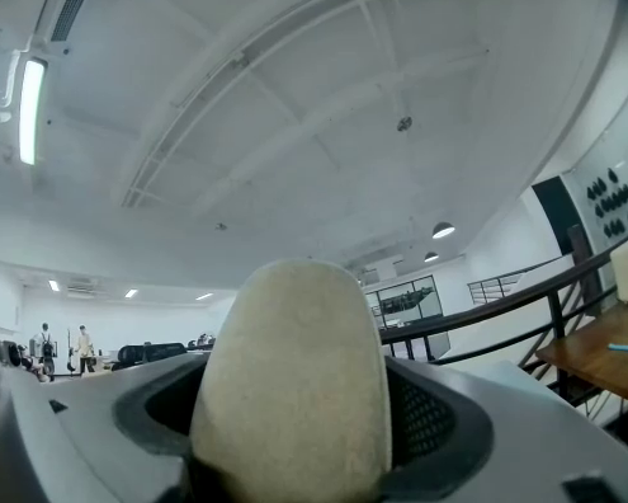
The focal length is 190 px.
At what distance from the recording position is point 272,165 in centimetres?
275.5

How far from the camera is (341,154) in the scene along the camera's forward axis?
2.78m

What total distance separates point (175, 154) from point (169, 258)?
1.87m

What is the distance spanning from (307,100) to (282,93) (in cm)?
31.1

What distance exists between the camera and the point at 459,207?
417.9cm

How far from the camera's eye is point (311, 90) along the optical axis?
1860 millimetres

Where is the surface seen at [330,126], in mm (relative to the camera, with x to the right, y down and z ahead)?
(236, -1652, 2328)

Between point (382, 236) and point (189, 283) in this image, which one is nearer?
point (189, 283)

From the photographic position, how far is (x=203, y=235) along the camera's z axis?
138.01 inches

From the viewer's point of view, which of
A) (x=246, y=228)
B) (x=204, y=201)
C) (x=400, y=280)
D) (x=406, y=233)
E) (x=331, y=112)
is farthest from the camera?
(x=400, y=280)

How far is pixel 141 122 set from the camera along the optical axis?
4.707 ft

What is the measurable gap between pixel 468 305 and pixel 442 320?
650.3cm

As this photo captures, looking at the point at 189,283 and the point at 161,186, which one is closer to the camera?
the point at 161,186

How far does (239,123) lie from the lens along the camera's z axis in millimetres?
2025

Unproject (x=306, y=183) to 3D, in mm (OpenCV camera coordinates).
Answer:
(-121, -1169, 3229)

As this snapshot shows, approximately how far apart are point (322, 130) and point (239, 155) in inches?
47.30

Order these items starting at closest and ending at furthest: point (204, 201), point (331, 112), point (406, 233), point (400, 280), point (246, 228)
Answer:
point (331, 112) < point (204, 201) < point (246, 228) < point (406, 233) < point (400, 280)

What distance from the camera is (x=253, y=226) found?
401.8 cm

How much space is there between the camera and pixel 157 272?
9.019ft

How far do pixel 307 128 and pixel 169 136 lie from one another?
5.602ft

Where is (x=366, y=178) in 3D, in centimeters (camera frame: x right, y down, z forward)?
(92.9, -129.8, 330.2)

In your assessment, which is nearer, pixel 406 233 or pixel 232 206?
pixel 232 206

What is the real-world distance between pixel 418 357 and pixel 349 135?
23.892 feet
